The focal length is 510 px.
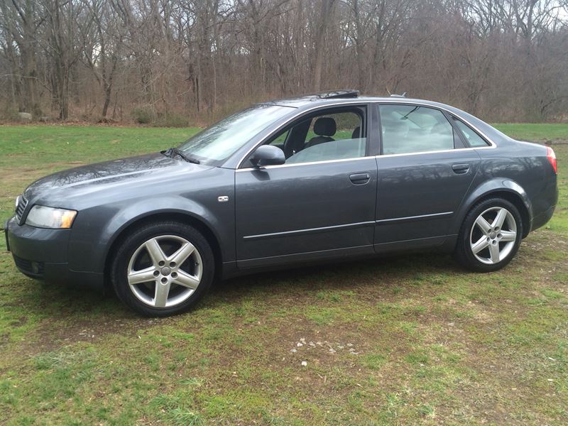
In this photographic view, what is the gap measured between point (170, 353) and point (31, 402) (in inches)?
31.7

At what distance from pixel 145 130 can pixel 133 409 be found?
21.0 meters

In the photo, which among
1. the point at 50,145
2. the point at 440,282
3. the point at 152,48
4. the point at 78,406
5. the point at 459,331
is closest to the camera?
the point at 78,406

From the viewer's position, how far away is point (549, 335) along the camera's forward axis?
345cm

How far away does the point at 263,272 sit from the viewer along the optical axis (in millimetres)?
4422

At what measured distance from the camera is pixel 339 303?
3.94 m

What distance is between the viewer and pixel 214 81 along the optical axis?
28.8m

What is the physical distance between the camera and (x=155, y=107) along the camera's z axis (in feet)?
86.4

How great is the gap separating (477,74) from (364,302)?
3021 cm

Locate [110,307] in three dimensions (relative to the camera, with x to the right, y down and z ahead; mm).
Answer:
(-1303, 711, 3812)

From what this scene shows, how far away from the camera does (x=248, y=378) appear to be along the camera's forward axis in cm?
289

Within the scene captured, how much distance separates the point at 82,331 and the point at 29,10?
95.5 feet

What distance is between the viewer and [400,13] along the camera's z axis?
104 ft

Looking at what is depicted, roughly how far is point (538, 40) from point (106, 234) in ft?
119

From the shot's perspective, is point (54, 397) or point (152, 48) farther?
point (152, 48)

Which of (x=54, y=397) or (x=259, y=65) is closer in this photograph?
(x=54, y=397)

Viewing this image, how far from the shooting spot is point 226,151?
13.3 feet

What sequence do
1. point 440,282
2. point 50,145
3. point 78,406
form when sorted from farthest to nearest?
1. point 50,145
2. point 440,282
3. point 78,406

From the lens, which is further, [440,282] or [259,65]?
[259,65]

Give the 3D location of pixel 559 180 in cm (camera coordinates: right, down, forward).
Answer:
(551, -65, 1015)

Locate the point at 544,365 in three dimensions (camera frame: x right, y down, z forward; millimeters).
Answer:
(1575, 922, 3074)

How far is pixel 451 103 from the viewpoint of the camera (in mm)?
30297

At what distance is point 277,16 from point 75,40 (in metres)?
11.9
